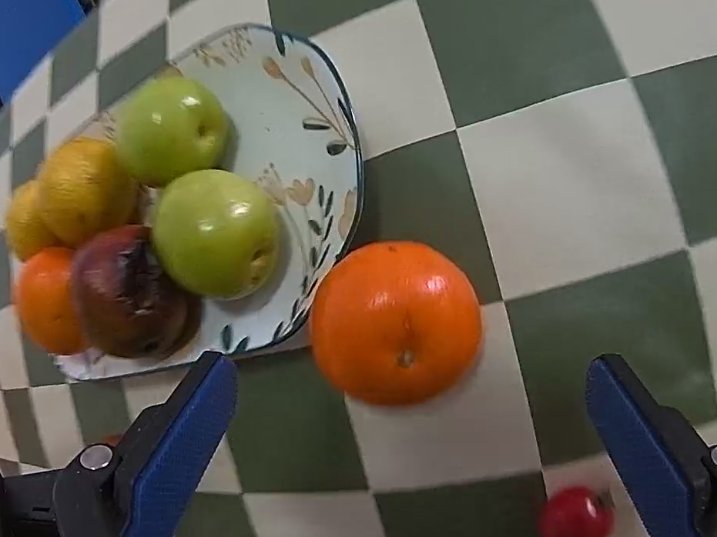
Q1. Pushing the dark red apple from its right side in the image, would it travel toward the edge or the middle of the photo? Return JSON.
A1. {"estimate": "the edge"}

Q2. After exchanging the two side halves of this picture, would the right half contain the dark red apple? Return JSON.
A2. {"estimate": "yes"}

